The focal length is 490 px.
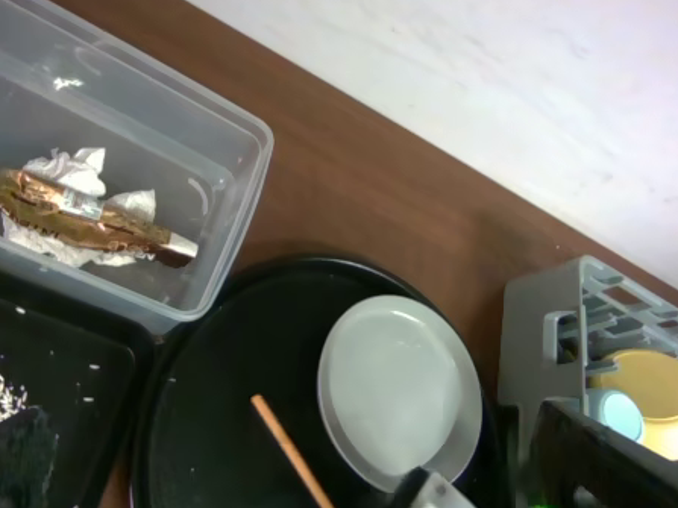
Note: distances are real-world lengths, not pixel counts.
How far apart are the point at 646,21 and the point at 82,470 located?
629mm

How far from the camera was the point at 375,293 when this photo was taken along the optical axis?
52.6cm

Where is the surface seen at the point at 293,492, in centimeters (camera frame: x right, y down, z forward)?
(-3.9, 20.4, 41.7)

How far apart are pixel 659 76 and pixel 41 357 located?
64.0cm

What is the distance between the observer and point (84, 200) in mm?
362

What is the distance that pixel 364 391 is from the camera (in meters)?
0.482

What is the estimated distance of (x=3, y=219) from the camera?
34.0cm

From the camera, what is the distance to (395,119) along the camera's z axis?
64.8 centimetres

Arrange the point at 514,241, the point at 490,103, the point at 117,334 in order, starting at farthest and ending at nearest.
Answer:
the point at 514,241, the point at 490,103, the point at 117,334

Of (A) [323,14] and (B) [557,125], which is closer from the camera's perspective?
(A) [323,14]

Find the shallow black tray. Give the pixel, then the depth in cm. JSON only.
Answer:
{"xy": [72, 361], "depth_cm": 36.1}

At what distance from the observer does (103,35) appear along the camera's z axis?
366mm

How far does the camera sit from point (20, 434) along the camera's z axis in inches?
3.13

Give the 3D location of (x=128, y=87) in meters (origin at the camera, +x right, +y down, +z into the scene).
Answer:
(-0.180, -0.142, 0.406)

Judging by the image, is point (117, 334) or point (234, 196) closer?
point (117, 334)

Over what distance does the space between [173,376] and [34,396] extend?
10.3 cm

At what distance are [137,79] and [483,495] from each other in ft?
1.670

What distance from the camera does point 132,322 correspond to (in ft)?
1.210
